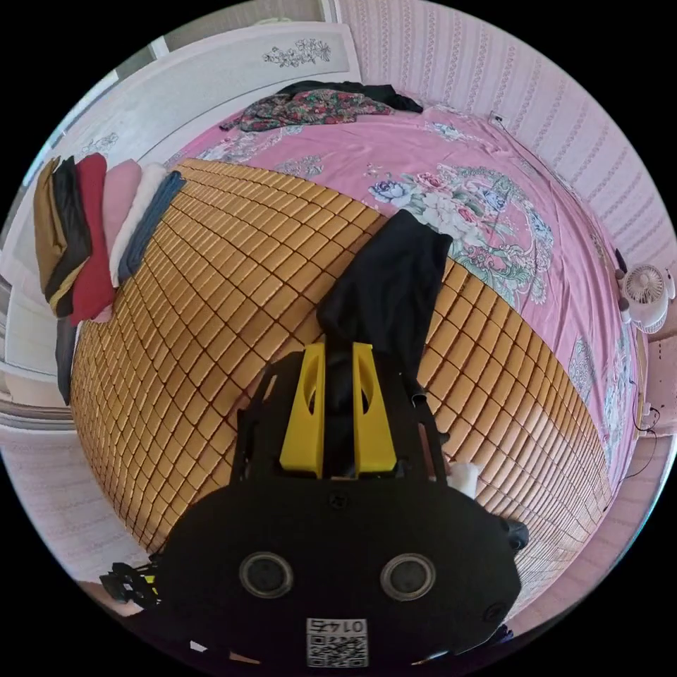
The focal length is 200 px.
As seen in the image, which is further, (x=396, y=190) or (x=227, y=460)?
(x=396, y=190)

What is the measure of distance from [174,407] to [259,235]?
0.302m

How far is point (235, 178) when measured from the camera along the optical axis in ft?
1.059

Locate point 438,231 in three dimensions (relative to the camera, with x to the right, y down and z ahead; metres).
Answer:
(0.165, -0.187, 0.274)

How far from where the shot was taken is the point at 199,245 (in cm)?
28.3

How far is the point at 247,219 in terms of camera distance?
11.37 inches

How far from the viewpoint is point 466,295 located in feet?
0.821

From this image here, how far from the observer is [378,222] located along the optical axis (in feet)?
0.909

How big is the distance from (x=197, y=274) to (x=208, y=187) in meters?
0.283

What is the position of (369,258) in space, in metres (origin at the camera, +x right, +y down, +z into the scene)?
(0.040, -0.117, 0.252)

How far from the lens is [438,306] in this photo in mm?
248

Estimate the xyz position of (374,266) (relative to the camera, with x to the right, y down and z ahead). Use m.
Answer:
(0.047, -0.105, 0.251)

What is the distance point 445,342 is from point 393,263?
128mm

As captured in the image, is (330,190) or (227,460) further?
(330,190)

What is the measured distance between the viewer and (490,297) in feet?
0.813

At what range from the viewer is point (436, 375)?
0.231 m

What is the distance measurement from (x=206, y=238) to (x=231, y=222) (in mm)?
55

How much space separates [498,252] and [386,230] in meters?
0.218

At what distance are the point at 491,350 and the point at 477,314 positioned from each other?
57 millimetres

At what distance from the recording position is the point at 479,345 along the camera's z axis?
23.6 centimetres
